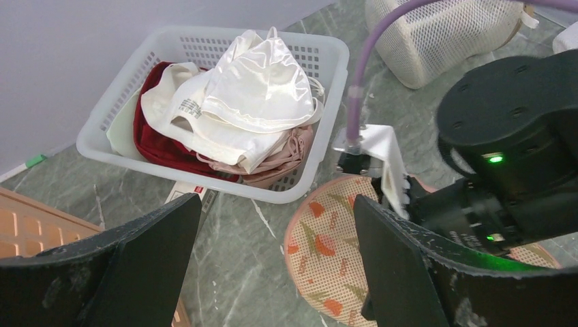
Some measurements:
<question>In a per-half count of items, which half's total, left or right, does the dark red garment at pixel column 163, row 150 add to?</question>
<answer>left</answer>
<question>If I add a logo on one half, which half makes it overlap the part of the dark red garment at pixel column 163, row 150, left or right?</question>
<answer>left</answer>
